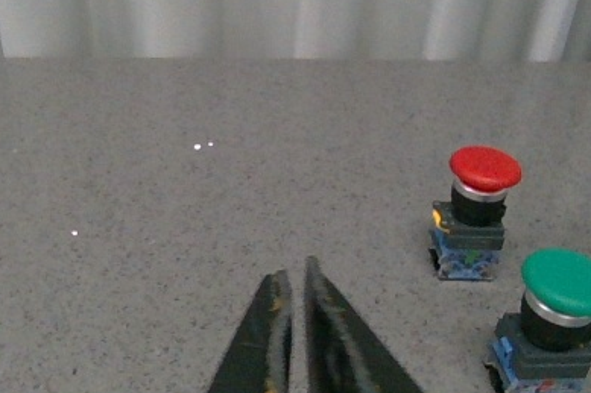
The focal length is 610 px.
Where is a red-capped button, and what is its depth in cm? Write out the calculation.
Location: (488, 170)
Opposite edges: (451, 169), (520, 169)
Apparent span = 520 − 451 = 69 px
True span ≈ 3.7 cm
Depth = focal length × true span ÷ apparent span = 610 × 3.7 ÷ 69 = 32.7 cm
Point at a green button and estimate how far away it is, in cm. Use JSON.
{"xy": [565, 278], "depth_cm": 25.6}
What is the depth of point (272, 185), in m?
0.448
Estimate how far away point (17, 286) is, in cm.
35.8
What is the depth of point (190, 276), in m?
0.364
